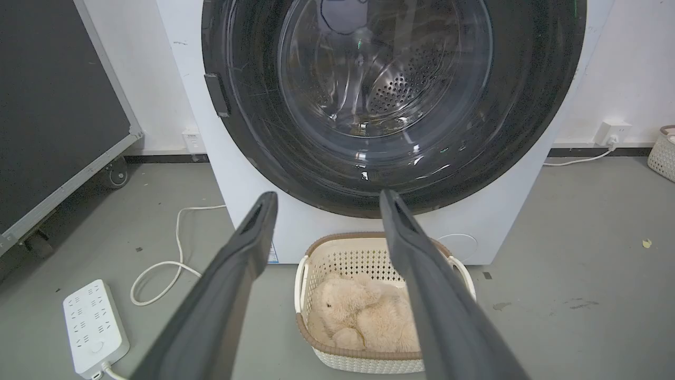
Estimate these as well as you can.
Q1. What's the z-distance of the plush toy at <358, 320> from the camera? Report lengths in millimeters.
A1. 474

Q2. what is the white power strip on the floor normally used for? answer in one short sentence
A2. it's used to plug several electrical devices into one outlet.

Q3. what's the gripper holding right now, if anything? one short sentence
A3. the gripper isn't holding anything.

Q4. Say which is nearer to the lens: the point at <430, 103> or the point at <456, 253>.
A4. point at <430, 103>

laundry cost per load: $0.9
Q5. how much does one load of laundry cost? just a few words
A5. $0.9 per load

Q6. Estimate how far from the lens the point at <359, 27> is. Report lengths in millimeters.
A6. 369

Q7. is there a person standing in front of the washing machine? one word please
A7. no

